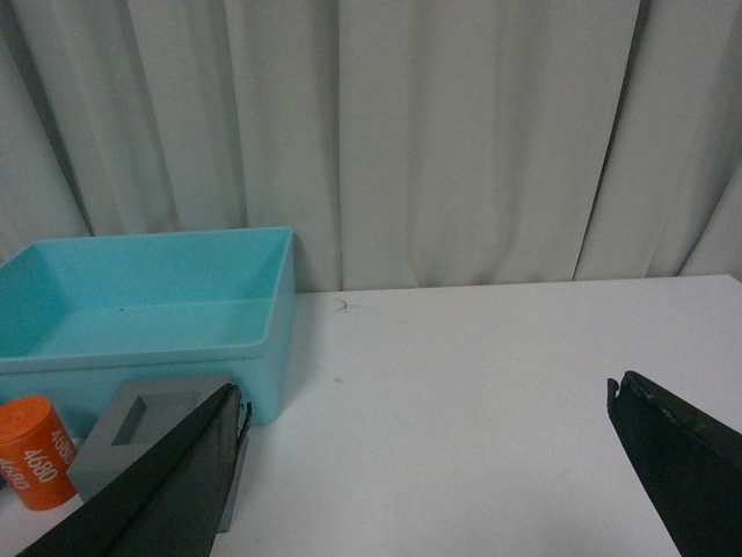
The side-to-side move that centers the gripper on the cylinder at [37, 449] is 25 centimetres left.
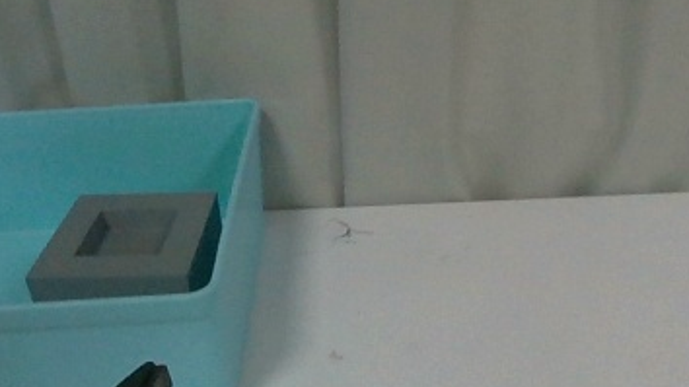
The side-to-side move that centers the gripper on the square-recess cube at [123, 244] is 17 centimetres left.
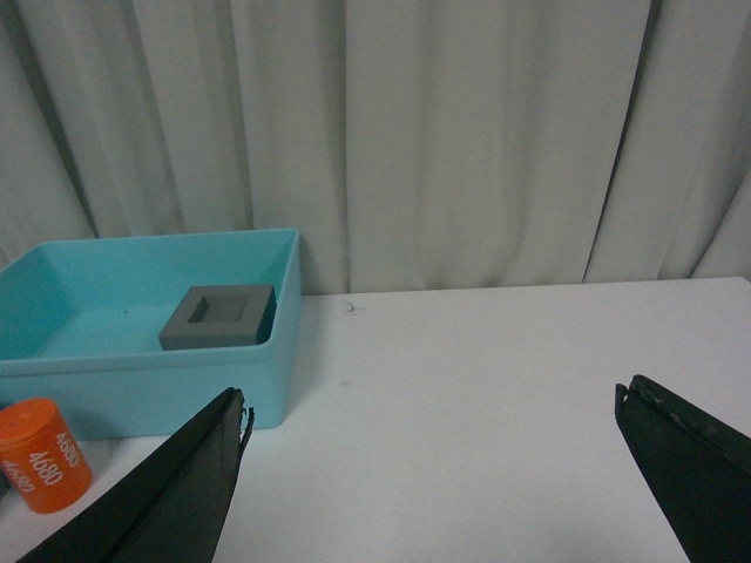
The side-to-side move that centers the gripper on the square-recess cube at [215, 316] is 17 centimetres left.
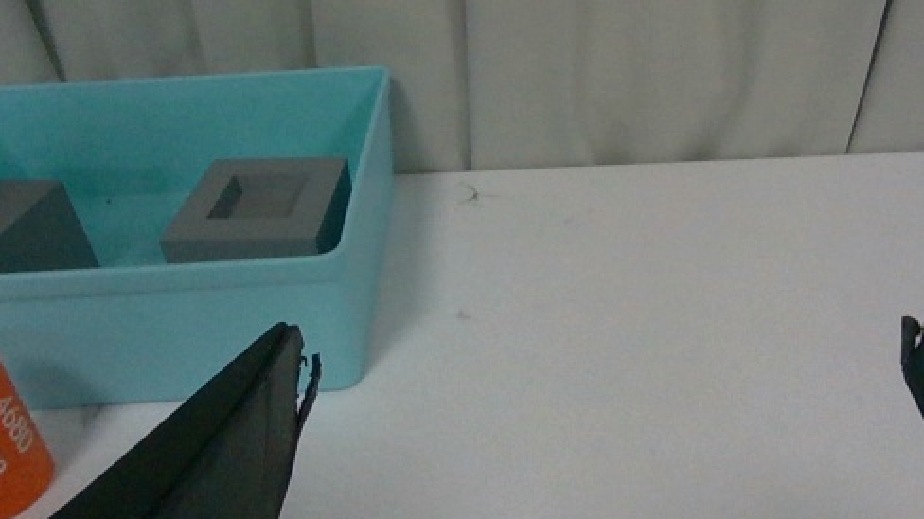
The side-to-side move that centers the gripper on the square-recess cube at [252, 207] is 17 centimetres left.
